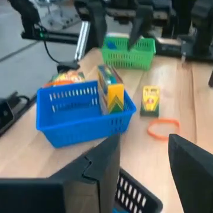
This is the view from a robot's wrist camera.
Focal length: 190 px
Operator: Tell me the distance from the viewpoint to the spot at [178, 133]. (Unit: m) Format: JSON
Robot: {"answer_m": 0.340}
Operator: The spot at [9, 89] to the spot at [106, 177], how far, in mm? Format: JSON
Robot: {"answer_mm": 2162}
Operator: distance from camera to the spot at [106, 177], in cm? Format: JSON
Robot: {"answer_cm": 6.9}
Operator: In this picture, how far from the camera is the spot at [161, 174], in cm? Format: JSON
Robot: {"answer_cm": 27.7}
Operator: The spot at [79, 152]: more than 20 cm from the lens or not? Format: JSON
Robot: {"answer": true}
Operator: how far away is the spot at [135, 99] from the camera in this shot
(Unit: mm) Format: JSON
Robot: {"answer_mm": 429}
